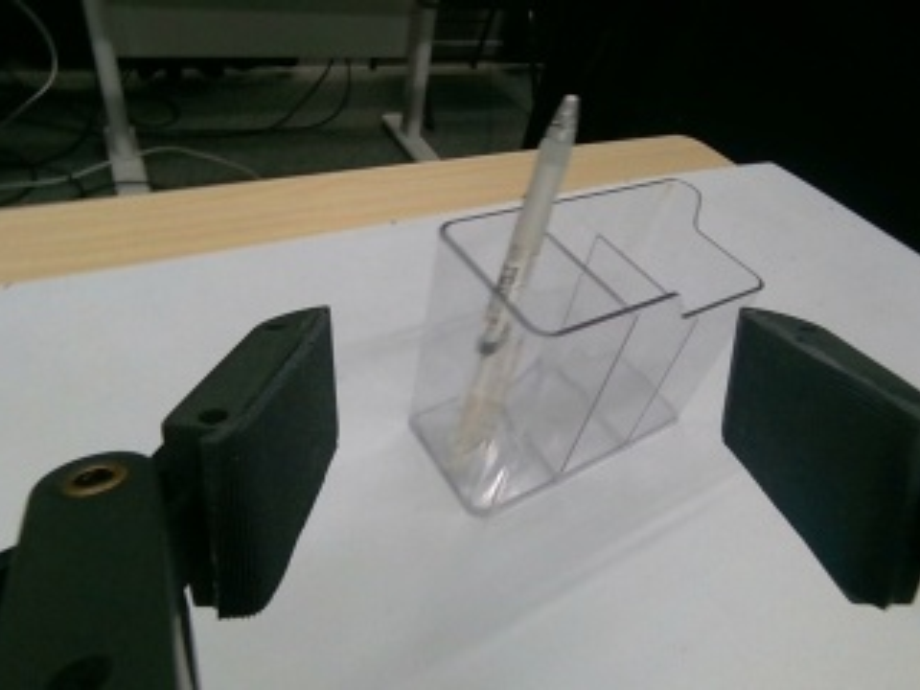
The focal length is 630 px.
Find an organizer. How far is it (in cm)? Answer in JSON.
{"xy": [608, 337], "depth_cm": 20.6}
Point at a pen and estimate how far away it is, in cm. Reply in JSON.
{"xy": [498, 357], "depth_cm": 20.3}
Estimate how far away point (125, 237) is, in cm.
36.4
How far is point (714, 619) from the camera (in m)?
0.24
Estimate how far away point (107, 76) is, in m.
1.35
